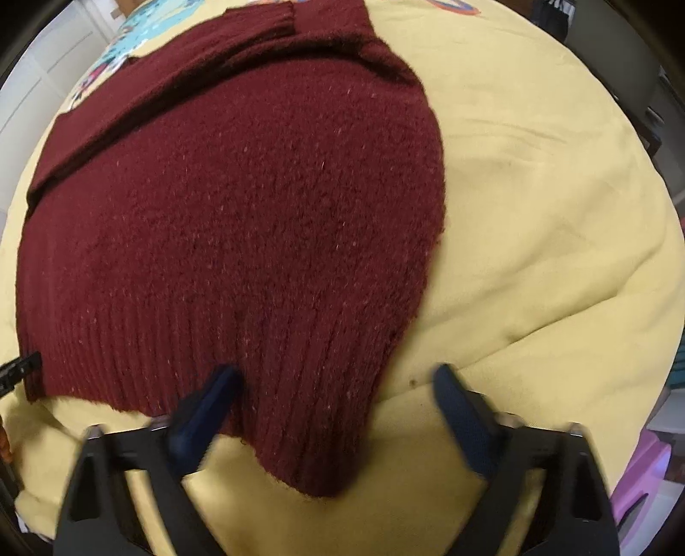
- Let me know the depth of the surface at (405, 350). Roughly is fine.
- 4 inches
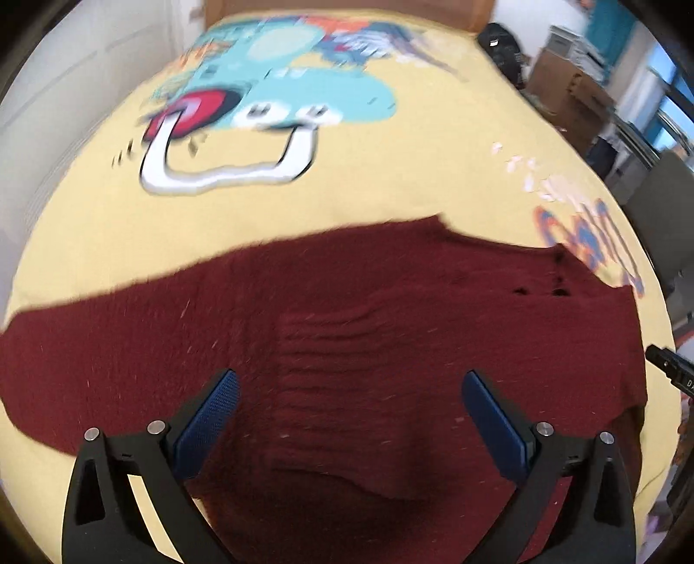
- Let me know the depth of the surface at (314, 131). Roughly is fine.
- 12 inches
